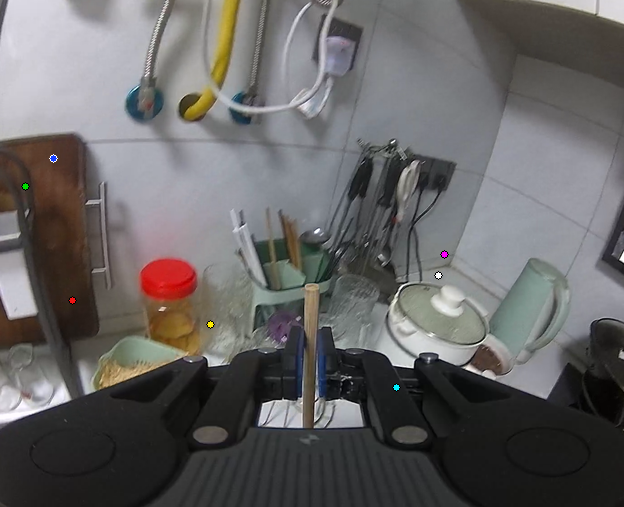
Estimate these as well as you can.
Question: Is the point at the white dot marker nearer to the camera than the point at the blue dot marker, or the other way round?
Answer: It looks like the point at the blue dot marker is nearer.

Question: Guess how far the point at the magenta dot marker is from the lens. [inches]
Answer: Around 43.2 in.

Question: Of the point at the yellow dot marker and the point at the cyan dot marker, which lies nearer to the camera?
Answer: The point at the cyan dot marker is the nearer one.

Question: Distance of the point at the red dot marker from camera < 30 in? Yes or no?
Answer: yes

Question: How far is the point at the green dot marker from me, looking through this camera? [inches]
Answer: The camera is 10.7 in from the point at the green dot marker.

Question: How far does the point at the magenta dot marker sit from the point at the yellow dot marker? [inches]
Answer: I'd say 33.1 in.

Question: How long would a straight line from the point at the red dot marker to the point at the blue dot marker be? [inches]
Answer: My estimate is 7.7 in.

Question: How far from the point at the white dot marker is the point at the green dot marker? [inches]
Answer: approx 43.4 in

